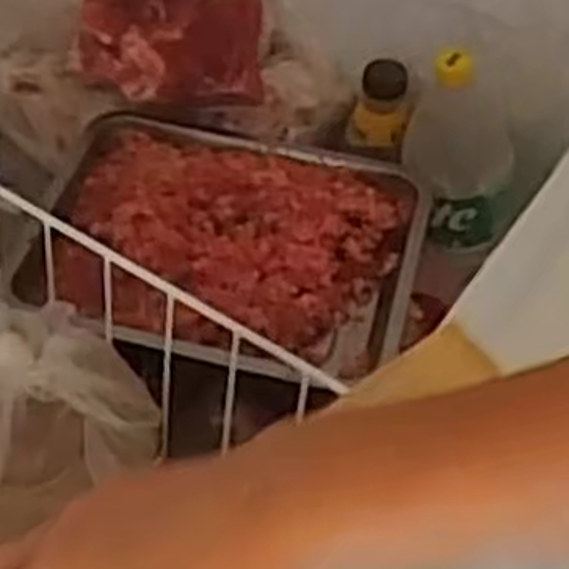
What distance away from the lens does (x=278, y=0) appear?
3.412ft

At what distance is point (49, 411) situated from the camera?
73.5 cm

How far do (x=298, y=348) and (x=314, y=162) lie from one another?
0.567 feet

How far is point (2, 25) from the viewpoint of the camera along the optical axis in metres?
1.094

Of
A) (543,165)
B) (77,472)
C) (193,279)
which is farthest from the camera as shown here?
(543,165)

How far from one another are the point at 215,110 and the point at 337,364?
27.4 cm

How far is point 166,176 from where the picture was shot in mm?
965

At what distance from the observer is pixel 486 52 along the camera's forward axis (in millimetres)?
949

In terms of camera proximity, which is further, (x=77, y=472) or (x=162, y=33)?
(x=162, y=33)

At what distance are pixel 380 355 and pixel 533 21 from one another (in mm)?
288

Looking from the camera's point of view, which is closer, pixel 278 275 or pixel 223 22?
pixel 278 275

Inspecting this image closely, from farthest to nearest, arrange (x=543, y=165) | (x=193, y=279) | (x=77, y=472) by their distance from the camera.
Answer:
(x=543, y=165), (x=193, y=279), (x=77, y=472)

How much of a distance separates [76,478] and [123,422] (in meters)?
0.045

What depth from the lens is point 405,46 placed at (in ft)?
3.427

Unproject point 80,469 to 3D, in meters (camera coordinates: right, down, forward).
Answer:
(-0.126, 0.114, 0.750)

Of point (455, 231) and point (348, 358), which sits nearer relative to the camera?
point (348, 358)

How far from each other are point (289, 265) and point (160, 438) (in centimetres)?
20.6

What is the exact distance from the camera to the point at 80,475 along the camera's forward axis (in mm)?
750

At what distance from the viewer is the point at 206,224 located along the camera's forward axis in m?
0.958

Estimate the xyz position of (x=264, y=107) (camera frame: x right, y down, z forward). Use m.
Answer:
(-0.018, -0.160, 1.077)

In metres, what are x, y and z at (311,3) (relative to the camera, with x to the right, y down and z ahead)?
(0.024, -0.246, 1.041)

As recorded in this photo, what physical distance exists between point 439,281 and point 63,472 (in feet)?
1.421

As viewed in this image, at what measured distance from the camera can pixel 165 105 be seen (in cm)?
102.7
